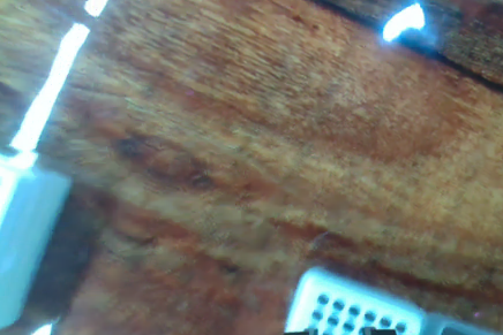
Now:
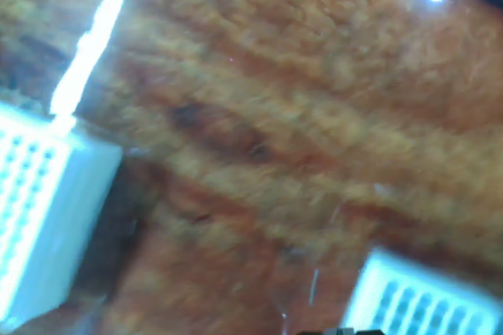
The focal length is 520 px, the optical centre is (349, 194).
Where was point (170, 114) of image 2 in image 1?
[114, 146]
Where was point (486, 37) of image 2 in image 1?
[408, 79]
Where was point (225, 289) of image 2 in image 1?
[169, 310]
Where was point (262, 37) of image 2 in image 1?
[201, 76]
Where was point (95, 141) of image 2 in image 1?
[43, 170]
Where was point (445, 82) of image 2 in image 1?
[372, 118]
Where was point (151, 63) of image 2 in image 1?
[101, 98]
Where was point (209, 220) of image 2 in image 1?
[154, 243]
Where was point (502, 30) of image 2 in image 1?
[422, 73]
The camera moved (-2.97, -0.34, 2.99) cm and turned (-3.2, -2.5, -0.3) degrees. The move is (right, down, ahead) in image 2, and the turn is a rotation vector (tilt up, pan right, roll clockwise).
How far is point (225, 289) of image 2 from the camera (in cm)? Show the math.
Match in image 1: (169, 310)
Lens distortion: small
Without the rotation = (169, 310) rotated by (3.2, 2.5, 0.3) degrees = (195, 278)
Disparity in x = 195 − 225 = -30 px
Pixels from centre = 195 − 349 = -154 px
Depth = (focal length × move right − pixels from centre × move ahead) / disparity = (520 × (-2.97) − (-154) × 2.99) / (-30) = (-1544.4 − (-460.46)) / (-30) = -1083.94 / (-30) = 36.1 cm
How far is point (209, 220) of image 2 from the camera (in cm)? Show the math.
Match in image 1: (154, 243)
Lens distortion: small
Without the rotation = (154, 243) rotated by (3.2, 2.5, 0.3) degrees = (180, 212)
Disparity in x = 180 − 209 = -29 px
Pixels from centre = 180 − 349 = -169 px
Depth = (focal length × move right − pixels from centre × move ahead) / disparity = (520 × (-2.97) − (-169) × 2.99) / (-29) = (-1544.4 − (-505.31)) / (-29) = -1039.09 / (-29) = 35.8 cm
